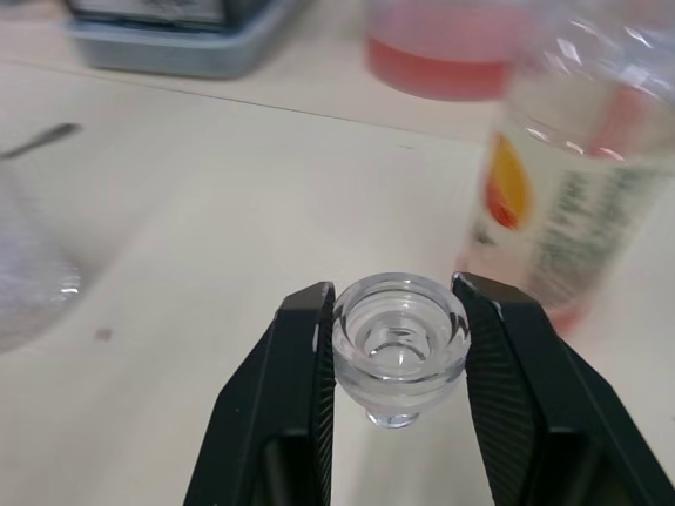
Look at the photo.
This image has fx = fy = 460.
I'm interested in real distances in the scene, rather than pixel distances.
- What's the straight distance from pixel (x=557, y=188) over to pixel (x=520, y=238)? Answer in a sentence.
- I get 0.024 metres.
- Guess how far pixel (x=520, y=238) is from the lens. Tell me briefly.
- Depth: 0.166 metres.
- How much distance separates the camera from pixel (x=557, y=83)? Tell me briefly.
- 0.141 metres, roughly.
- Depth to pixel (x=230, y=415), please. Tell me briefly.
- Somewhere near 0.063 metres.
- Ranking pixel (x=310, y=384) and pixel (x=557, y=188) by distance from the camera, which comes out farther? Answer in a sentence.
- Pixel (x=557, y=188) is deeper.
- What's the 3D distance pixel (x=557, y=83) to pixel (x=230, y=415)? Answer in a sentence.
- The distance is about 0.136 metres.
